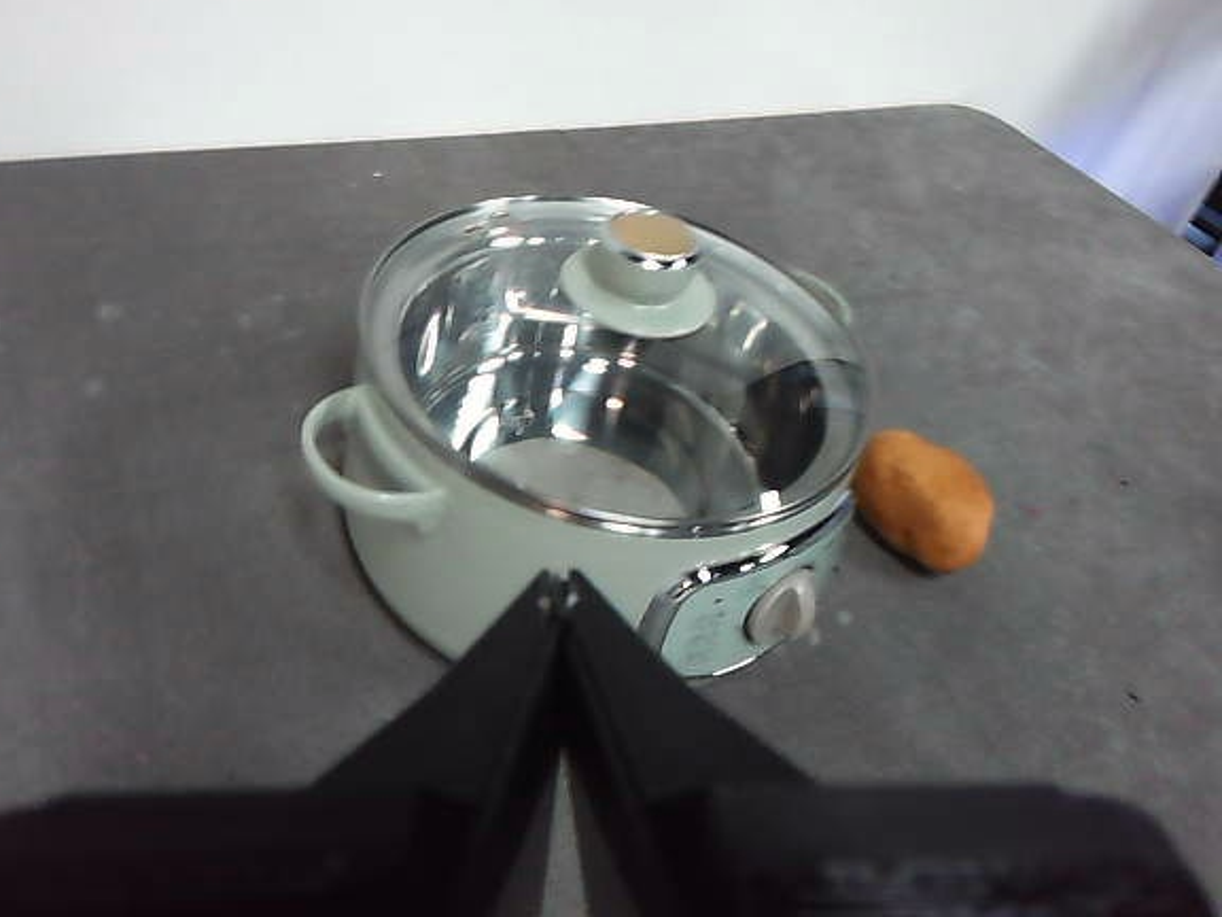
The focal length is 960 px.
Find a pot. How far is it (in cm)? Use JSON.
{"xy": [586, 438], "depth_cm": 57.7}
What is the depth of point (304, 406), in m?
0.58
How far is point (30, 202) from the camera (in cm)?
68.3
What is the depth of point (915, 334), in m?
0.75
